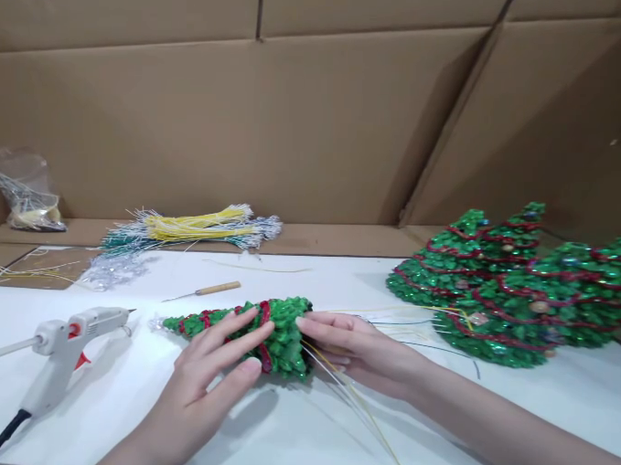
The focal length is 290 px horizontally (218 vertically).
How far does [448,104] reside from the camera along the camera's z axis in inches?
25.30

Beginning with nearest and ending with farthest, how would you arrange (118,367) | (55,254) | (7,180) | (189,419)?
1. (189,419)
2. (118,367)
3. (55,254)
4. (7,180)

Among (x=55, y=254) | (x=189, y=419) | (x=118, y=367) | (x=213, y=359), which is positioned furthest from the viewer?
(x=55, y=254)

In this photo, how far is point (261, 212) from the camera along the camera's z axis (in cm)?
66.2

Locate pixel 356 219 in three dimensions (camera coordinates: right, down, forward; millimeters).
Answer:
(94, -37, 731)

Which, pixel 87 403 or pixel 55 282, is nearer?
pixel 87 403

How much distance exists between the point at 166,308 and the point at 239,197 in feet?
1.29

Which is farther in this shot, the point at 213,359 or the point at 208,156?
the point at 208,156

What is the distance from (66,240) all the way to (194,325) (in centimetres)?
44.2

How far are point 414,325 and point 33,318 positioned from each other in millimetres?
493

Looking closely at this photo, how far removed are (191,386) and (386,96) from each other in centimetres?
65.5

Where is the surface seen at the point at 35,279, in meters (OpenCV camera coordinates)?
(-0.426, 0.098, 0.337)

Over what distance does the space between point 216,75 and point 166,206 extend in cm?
34.9

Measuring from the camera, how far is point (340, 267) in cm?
53.9

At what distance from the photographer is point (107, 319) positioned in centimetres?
23.8

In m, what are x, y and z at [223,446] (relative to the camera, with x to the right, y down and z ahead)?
(-0.065, 0.231, 0.212)

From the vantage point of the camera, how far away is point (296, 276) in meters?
0.49

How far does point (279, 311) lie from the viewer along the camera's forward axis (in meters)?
0.27

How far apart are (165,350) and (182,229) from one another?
0.29 m

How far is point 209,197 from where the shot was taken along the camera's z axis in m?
0.63

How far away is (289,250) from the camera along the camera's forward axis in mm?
572

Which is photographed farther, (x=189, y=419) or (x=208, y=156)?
(x=208, y=156)

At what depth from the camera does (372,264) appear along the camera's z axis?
0.57 metres
